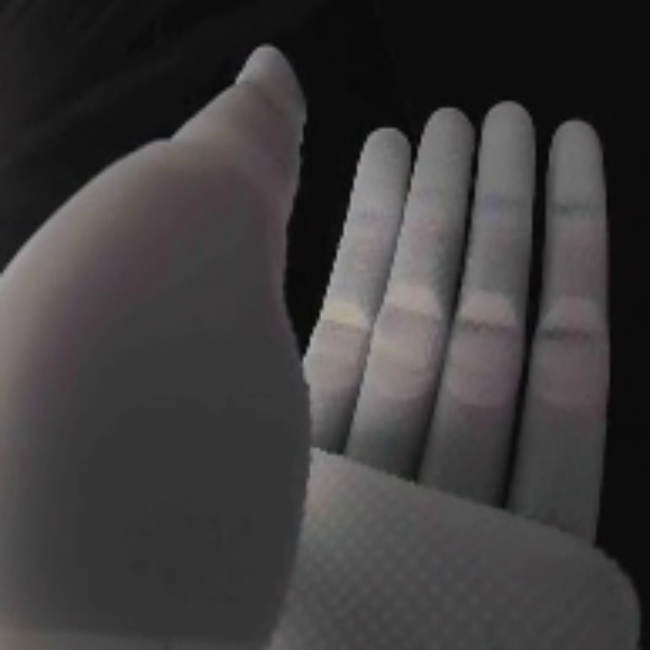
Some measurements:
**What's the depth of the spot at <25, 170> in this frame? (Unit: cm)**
Roughly 89.9 cm.

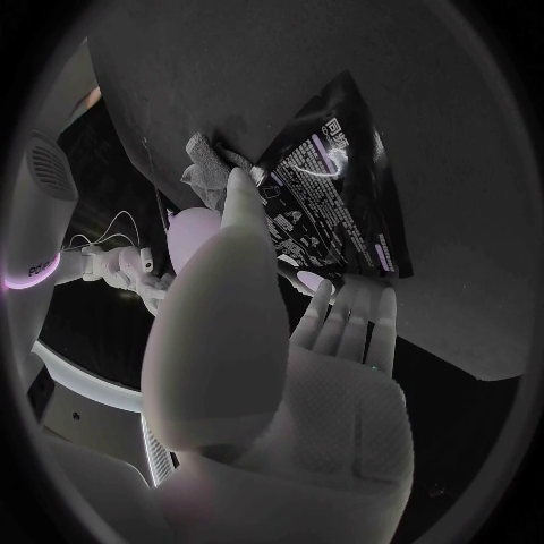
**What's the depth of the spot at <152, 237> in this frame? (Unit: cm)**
Roughly 102.4 cm.

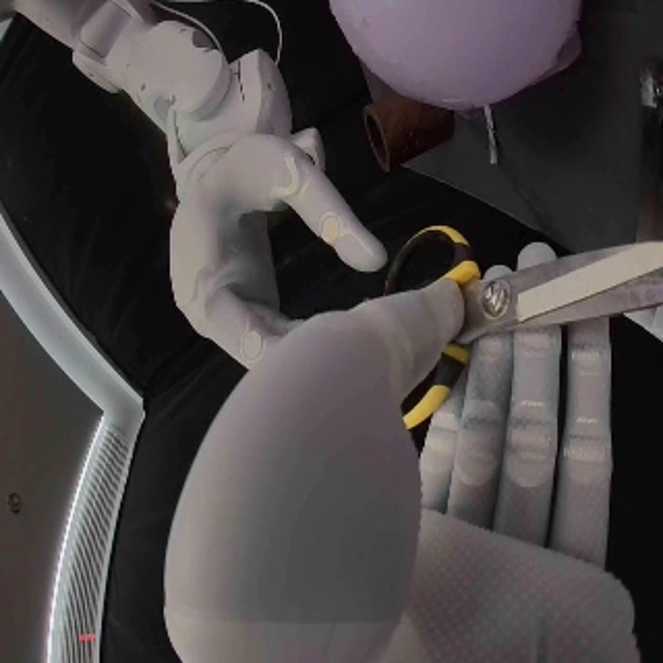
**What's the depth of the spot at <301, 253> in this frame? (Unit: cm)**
Roughly 125.5 cm.

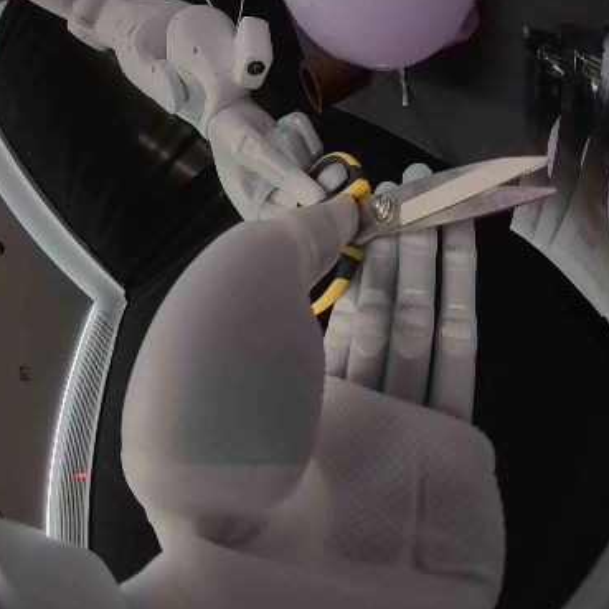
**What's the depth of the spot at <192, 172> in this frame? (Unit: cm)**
Roughly 108.0 cm.

